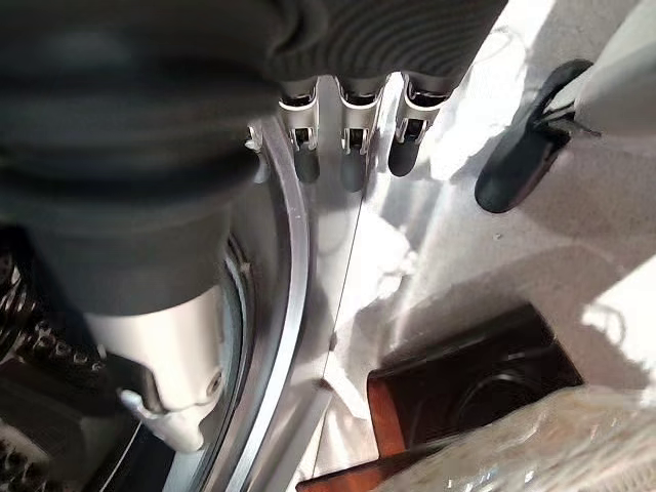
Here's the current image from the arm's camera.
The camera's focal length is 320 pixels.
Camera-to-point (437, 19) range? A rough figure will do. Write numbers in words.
six centimetres
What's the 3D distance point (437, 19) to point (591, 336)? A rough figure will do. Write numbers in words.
sixty centimetres
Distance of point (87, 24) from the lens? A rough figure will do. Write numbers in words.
four centimetres
